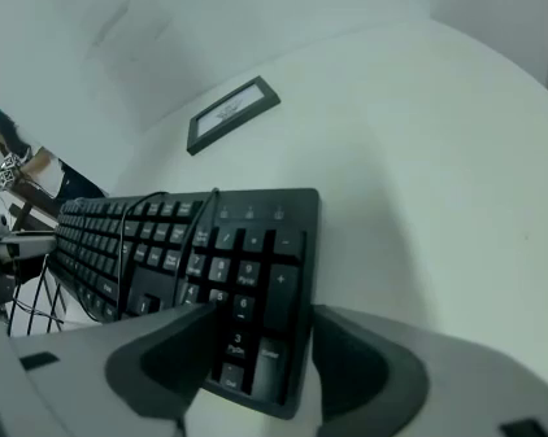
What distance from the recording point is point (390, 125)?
0.156 m

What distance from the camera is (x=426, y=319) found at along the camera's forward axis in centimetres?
8.9

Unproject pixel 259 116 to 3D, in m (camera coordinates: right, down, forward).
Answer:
(-0.020, -0.144, 0.253)

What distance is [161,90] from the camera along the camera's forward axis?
0.412 meters

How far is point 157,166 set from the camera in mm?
321

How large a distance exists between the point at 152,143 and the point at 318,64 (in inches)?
16.16

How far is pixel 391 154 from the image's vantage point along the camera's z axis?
0.143 meters

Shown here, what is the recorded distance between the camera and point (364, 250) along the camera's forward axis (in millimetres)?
122

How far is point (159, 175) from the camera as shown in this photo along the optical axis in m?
0.299

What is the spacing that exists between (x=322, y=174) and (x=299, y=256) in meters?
0.089

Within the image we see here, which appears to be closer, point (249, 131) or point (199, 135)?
point (249, 131)

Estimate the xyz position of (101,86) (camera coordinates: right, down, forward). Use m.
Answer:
(-0.487, -0.371, 0.369)

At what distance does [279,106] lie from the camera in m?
0.243

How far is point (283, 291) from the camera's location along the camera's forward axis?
97 millimetres

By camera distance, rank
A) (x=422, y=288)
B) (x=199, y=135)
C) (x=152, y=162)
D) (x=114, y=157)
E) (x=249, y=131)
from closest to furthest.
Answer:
(x=422, y=288) → (x=249, y=131) → (x=199, y=135) → (x=152, y=162) → (x=114, y=157)

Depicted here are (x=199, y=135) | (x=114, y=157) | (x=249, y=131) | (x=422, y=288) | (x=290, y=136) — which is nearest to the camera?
(x=422, y=288)

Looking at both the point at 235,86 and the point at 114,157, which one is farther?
the point at 114,157

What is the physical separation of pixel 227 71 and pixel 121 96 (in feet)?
1.084

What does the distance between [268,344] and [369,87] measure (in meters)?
0.269

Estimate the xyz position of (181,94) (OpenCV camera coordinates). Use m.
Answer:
(-0.244, -0.328, 0.427)

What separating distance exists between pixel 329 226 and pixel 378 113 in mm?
131

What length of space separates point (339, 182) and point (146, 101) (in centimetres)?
58.5

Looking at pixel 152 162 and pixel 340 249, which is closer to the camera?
pixel 340 249
